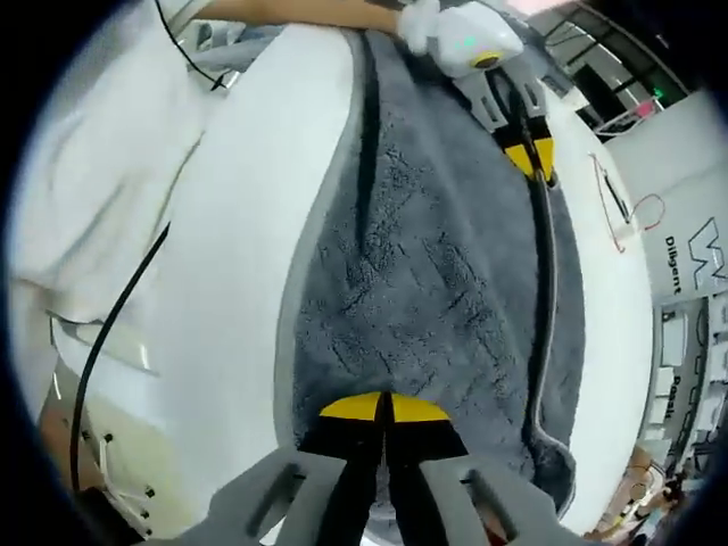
Question: In three-dimensional space, how far apart are the dark grey towel at (444, 286) and the point at (575, 280) in m? Round it. Tell me briefly.
Answer: Somewhere around 0.17 m.

Question: How far away from the viewer does the point at (206, 336) sit in m? Round it. Tell me briefly.
Answer: 0.10 m from the camera.

Question: what depth is the dark grey towel at (444, 286) at
Measure in m. Round it. Answer in a sentence.
Answer: The depth is 0.14 m.

Question: Distance, the point at (554, 414) to the white table at (246, 286) in m? Round it. Tell me briefly.
Answer: Just about 0.26 m.

Question: nearer the camera? the point at (575, 280) or the white table at (246, 286)
Answer in a sentence.
Answer: The white table at (246, 286) is closest.

Question: depth from camera for the point at (324, 238)
Measure in m. Round it. Tell me briefly.
Answer: Close to 0.12 m.

Question: What distance separates the point at (323, 377) from the camera in m? Round it. Tell me briefly.
Answer: Maybe 0.11 m.

Question: ok so the point at (346, 341) and the point at (554, 414), which one is further away from the camera in this shot
Answer in a sentence.
Answer: It would be the point at (554, 414).

